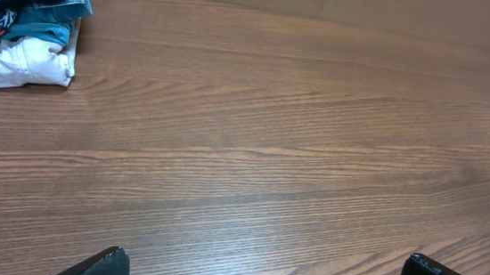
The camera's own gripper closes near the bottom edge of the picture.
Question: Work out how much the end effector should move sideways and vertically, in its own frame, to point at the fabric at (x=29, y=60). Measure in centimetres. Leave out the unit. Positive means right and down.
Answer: (-26.5, -3.2)

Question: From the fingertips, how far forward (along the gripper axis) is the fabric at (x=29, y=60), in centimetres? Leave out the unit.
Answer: 26.5

